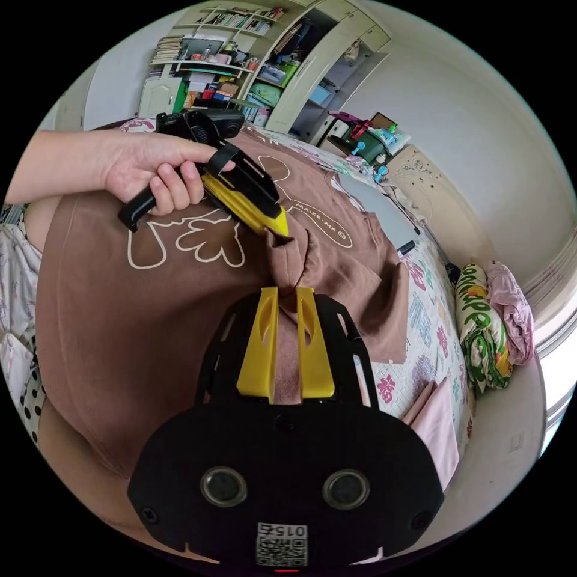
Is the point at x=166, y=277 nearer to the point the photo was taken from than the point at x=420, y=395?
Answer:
yes
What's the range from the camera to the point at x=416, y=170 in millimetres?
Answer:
1450
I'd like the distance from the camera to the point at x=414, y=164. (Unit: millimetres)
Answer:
1424
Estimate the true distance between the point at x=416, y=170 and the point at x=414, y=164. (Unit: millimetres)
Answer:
95
